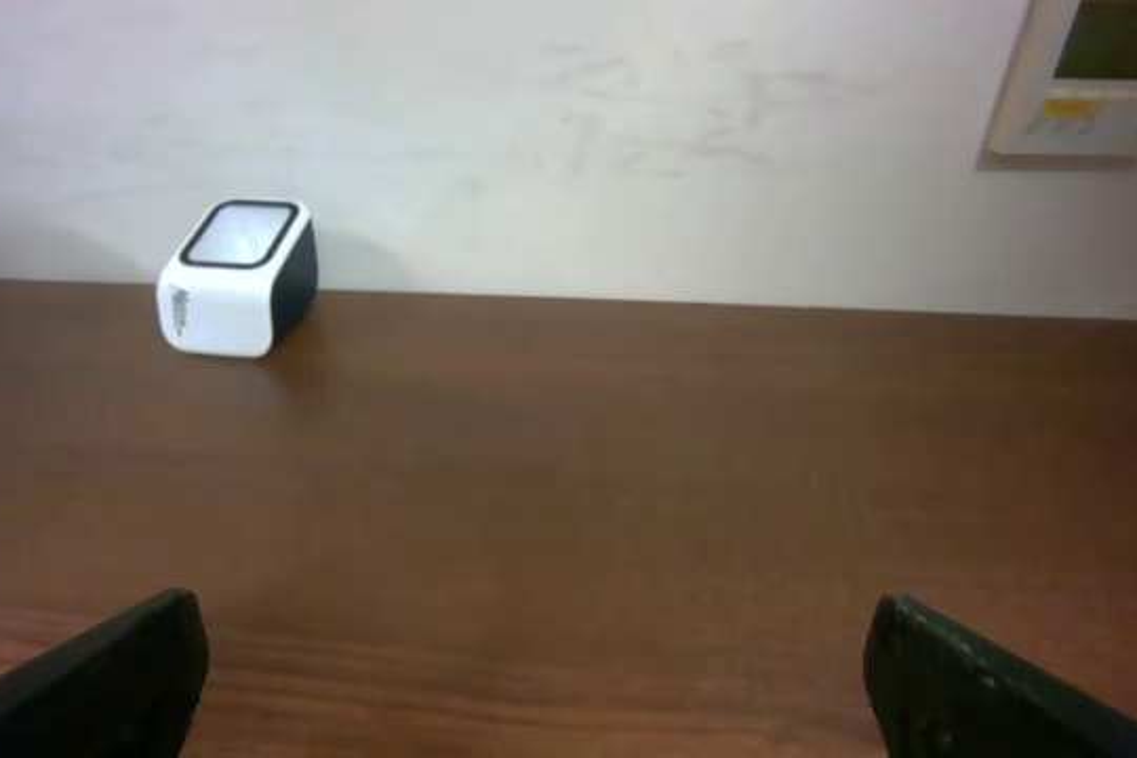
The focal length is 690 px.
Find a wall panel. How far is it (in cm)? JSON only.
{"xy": [1108, 74], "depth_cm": 50.3}
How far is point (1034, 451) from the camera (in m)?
0.426
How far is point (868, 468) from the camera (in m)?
0.409
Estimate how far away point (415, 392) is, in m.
0.477
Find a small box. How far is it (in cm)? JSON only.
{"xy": [238, 278], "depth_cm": 49.7}
